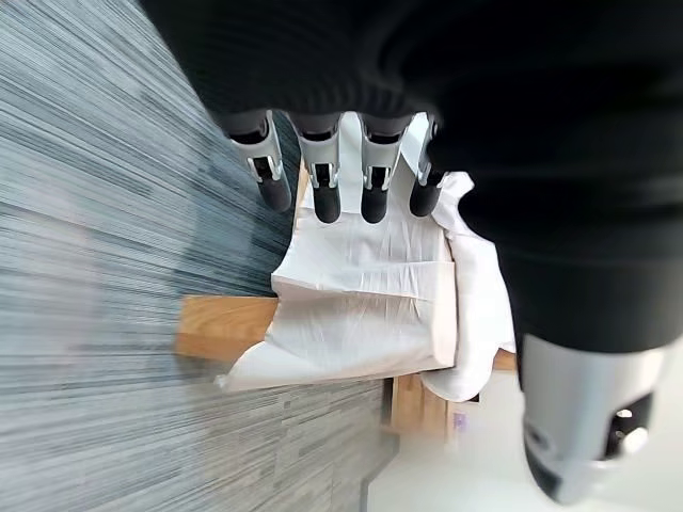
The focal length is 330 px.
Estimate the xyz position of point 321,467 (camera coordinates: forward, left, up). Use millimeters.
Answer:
(1301, 106, -748)

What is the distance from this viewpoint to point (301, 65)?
2.63 inches

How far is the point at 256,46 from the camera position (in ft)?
0.21

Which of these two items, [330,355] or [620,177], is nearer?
[620,177]

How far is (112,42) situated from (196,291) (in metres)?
0.46

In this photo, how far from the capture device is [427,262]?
1.715ft

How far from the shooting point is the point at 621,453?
0.297ft

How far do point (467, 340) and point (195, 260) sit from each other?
0.58m

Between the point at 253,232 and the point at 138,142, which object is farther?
the point at 253,232

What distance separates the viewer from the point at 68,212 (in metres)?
0.51

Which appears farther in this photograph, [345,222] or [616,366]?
[345,222]

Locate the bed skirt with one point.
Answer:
(362,308)

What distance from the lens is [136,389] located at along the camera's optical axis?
61.9 cm

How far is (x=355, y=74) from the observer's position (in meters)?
0.07

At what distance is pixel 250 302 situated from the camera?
640 millimetres

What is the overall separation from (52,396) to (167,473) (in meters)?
0.30

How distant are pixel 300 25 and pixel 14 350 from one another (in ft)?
2.05

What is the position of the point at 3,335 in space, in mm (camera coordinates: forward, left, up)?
(449, 468, -82)
